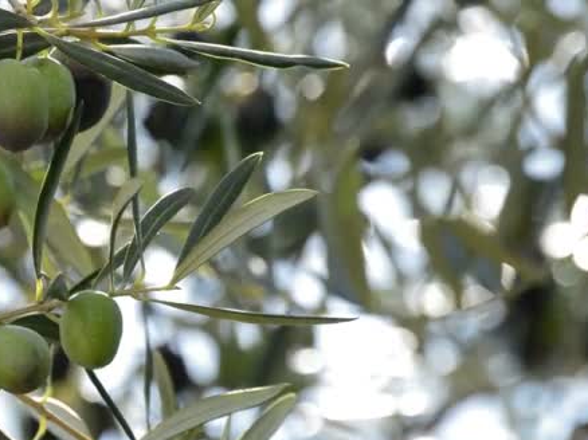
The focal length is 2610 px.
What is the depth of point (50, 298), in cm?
66.4
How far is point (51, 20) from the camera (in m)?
0.650
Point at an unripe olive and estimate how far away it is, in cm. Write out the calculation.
Location: (14, 105)
Endpoints: (7, 59), (20, 150)
Span in the image = sqrt((20 - 7)^2 + (150 - 59)^2) = 92 px
Real span: about 2.3 cm
Distance from the camera = focal length * real span / span in the image = 2610 * 2.3 / 92 = 65.2 cm
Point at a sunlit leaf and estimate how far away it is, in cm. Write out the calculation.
Location: (258, 55)
Endpoints: (165, 40), (347, 67)
Span in the image = sqrt((347 - 165)^2 + (67 - 40)^2) = 184 px
Real span: about 4.6 cm
Distance from the camera = focal length * real span / span in the image = 2610 * 4.6 / 184 = 65.2 cm
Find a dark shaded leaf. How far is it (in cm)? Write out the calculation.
Location: (255, 317)
Endpoints: (153, 301), (355, 319)
Span in the image = sqrt((355 - 153)^2 + (319 - 301)^2) = 203 px
Real span: about 5.1 cm
Distance from the camera = focal length * real span / span in the image = 2610 * 5.1 / 203 = 65.6 cm
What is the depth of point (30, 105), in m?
0.636
